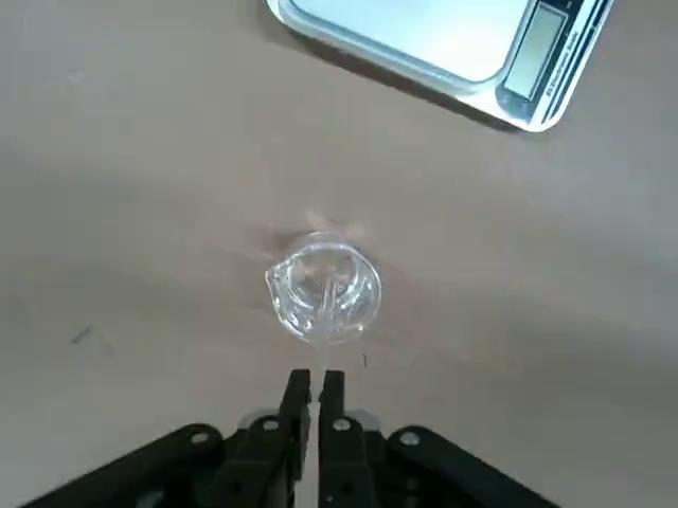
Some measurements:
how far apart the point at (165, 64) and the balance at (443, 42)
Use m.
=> around 0.172 m
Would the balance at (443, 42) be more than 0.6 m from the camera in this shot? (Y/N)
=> N
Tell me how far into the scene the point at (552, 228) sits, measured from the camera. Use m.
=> around 0.303 m
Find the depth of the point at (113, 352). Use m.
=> around 0.293 m
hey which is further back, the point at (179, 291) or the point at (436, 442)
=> the point at (179, 291)
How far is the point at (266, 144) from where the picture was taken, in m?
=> around 0.274 m
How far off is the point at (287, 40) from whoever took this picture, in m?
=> around 0.262 m
